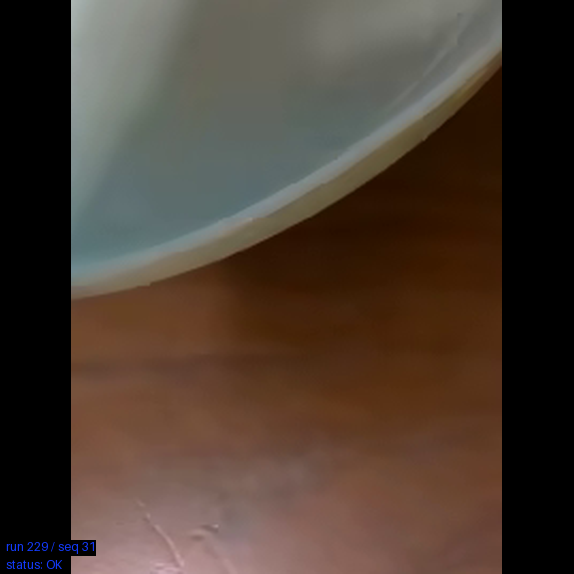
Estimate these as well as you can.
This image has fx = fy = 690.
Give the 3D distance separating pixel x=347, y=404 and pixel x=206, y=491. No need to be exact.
3 centimeters
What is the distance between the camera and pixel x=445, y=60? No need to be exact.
11 centimeters
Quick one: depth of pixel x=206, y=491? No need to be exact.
12 centimeters
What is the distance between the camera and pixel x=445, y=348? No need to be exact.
12 centimeters
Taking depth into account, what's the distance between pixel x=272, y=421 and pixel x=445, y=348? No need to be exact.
3 centimeters
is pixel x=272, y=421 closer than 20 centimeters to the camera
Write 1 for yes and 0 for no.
1
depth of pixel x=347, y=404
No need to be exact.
12 centimeters
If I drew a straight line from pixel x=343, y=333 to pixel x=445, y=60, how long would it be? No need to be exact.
5 centimeters
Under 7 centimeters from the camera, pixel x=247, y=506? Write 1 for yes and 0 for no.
0
